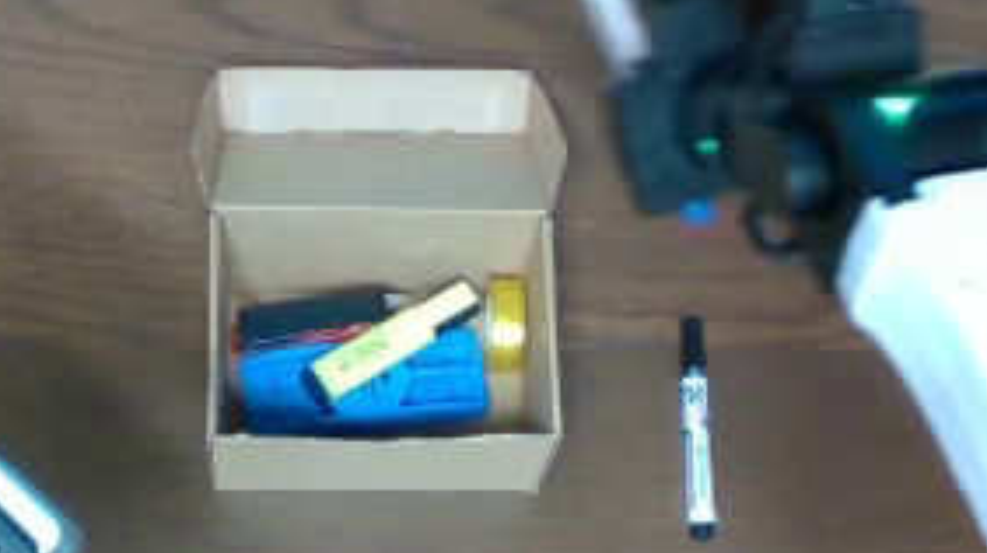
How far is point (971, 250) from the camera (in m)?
0.524
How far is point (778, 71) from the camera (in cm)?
65.1
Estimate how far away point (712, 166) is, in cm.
69.9
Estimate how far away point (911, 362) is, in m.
0.543
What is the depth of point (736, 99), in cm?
66.3
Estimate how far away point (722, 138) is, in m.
0.681
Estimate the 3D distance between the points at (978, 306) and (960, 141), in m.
0.071
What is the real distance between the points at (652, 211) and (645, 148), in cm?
2.9
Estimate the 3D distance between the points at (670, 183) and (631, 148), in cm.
2.6
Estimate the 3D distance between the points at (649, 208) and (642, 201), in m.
0.005
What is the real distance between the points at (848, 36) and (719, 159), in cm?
9.5
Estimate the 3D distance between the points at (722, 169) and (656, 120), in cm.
4.9
